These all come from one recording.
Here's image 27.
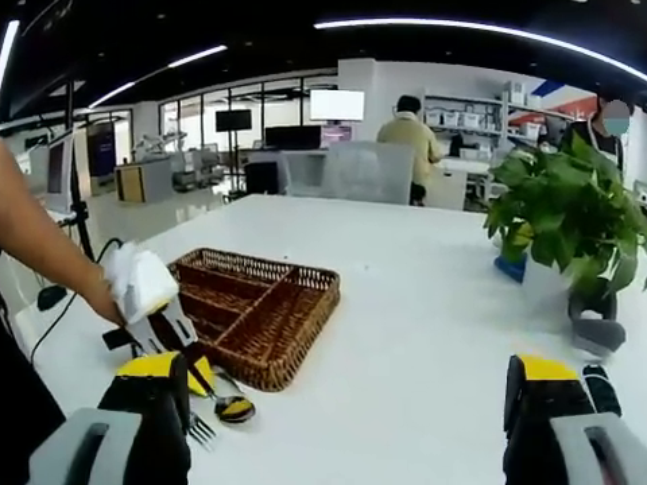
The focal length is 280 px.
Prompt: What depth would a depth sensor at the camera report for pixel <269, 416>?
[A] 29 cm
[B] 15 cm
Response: [A] 29 cm

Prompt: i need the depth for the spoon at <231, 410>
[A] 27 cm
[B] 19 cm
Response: [A] 27 cm

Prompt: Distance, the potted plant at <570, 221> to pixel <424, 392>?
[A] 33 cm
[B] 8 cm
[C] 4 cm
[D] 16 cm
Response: [A] 33 cm

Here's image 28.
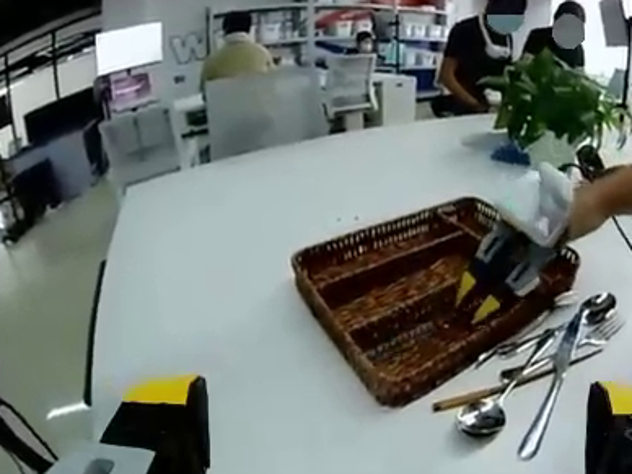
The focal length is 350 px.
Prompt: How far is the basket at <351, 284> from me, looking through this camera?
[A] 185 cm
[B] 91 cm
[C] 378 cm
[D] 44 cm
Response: [D] 44 cm

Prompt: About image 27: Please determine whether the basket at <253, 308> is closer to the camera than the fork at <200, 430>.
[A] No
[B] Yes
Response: [A] No

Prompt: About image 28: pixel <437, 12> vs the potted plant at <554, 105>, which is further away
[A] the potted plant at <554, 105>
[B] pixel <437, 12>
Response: [B] pixel <437, 12>

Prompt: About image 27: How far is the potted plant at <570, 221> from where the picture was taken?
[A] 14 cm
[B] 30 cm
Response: [B] 30 cm

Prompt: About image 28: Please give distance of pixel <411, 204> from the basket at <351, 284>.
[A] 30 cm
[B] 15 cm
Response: [A] 30 cm

